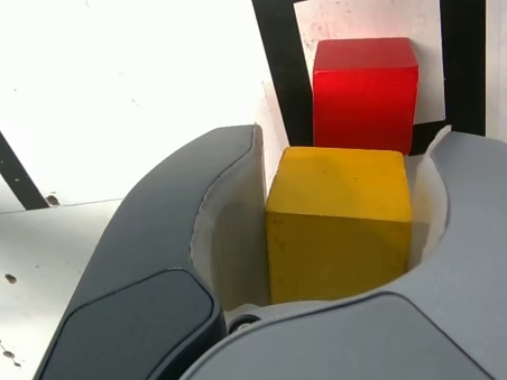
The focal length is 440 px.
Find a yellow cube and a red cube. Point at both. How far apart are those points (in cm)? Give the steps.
Yellow cube: at (338, 219), depth ≈ 11.7 cm
Red cube: at (366, 79), depth ≈ 16.7 cm
Offset across the image ≈ 5.2 cm
Depth offset = 16.7 − 11.7 = 5.0 cm
Distance = √(offset across the image² + depth offset²) = √(5.2² + 5.0²) = 7.2 cm
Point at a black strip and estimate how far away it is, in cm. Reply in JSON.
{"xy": [26, 194], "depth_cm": 28.7}
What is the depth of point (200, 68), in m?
0.219
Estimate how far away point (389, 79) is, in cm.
16.5
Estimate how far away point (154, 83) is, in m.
0.228
